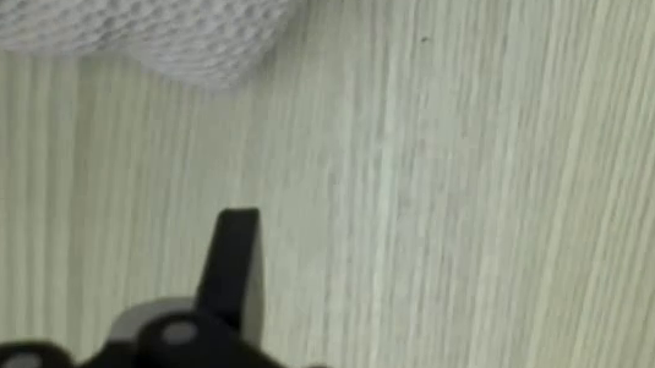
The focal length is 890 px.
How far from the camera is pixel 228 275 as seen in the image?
0.131m

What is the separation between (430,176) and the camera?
0.296 metres

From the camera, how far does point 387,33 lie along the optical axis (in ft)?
0.914

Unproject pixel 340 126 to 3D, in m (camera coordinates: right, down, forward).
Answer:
(0.004, -0.019, 0.288)

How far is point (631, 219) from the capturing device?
30.7 centimetres

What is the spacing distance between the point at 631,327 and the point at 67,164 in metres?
0.203

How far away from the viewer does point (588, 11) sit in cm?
28.0

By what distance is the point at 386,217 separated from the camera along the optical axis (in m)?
0.300

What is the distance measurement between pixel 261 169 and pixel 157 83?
43 millimetres

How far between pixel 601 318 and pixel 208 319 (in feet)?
0.772

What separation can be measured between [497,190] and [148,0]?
0.442ft

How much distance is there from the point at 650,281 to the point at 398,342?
3.60 inches

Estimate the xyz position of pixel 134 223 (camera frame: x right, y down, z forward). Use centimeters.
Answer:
(-6.4, 1.3, 29.5)

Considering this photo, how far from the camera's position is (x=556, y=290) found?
0.315 metres

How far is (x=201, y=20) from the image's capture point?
23.4 centimetres

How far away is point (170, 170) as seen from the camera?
0.950 feet

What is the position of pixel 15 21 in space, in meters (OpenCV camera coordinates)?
(-0.082, -0.043, 0.234)

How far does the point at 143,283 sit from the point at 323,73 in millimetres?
94
